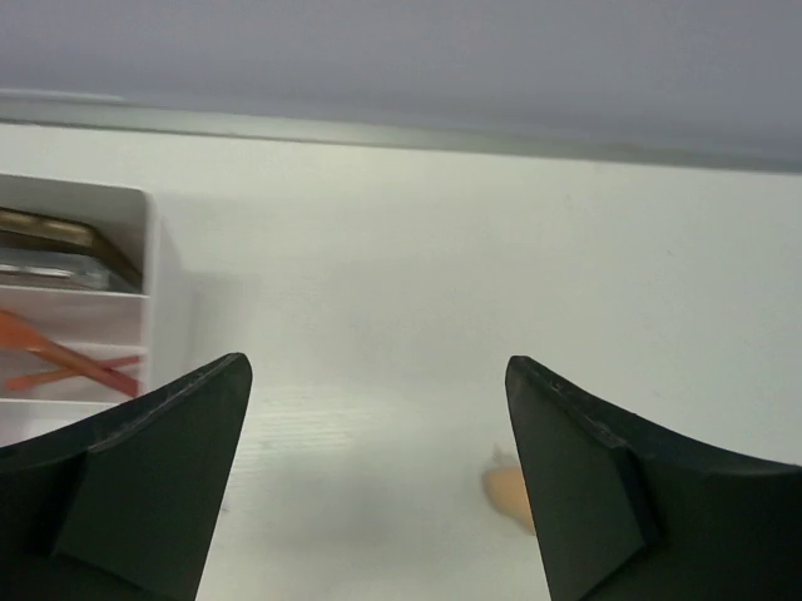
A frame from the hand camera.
how much do we shift the wrist sideways to center the fingers on the sponge near (505, 490)
Tell me briefly.
Estimate: 7.7 centimetres right.
Would the gripper still be short of the sponge near (505, 490) after advancing 5 centimetres in the direction it points? Reply YES or NO.
NO
